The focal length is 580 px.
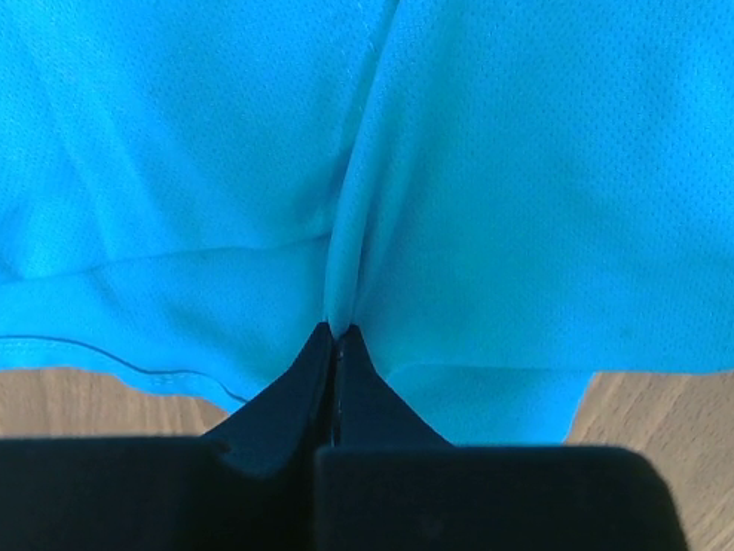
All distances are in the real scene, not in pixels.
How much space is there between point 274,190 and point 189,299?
4.3 centimetres

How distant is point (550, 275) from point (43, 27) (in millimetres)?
136

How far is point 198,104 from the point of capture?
0.139 m

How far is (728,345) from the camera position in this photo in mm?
147

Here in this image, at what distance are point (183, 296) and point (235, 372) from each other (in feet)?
0.091

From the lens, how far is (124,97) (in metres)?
0.140

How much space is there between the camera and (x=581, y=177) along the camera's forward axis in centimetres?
13.0

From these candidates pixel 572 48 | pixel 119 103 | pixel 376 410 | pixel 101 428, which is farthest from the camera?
pixel 101 428

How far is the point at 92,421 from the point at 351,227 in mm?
131

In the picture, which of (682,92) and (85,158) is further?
(85,158)

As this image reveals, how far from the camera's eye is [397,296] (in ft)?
0.504

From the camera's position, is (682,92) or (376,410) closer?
(376,410)

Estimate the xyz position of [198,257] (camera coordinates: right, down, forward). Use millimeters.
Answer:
(-47, -5, 160)

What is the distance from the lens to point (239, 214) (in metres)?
0.150

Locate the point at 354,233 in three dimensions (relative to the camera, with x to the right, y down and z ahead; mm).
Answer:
(-3, -10, 146)

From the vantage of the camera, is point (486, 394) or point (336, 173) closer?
point (336, 173)

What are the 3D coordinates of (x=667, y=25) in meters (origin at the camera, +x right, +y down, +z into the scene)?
(0.059, -0.049, 0.113)

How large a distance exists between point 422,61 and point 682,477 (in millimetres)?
147

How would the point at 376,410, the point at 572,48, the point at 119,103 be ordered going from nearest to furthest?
1. the point at 376,410
2. the point at 572,48
3. the point at 119,103

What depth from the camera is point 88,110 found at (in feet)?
0.471

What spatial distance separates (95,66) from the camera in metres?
0.138

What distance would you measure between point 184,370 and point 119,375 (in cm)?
2.5

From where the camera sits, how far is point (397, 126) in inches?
5.19
